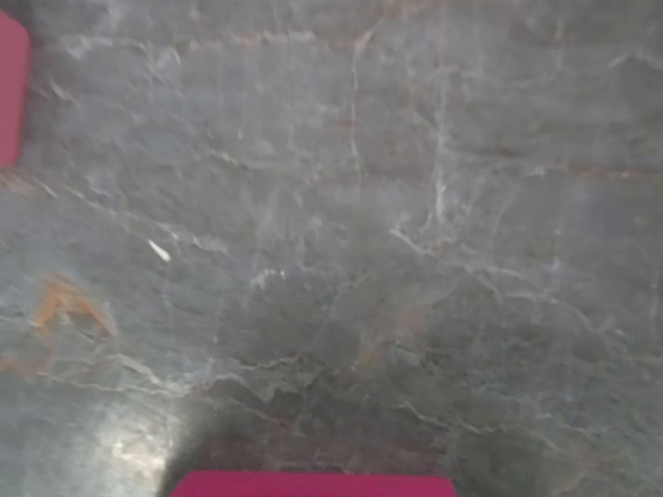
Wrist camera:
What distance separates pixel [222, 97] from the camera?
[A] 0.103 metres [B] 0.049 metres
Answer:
A
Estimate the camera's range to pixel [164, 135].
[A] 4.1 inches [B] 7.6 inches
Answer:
A
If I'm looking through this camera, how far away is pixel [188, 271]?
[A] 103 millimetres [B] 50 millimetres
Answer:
A
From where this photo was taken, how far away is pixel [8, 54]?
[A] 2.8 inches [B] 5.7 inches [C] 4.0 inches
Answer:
C
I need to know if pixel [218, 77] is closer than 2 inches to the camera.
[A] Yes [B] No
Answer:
B
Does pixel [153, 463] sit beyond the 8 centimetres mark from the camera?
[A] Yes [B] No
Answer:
A
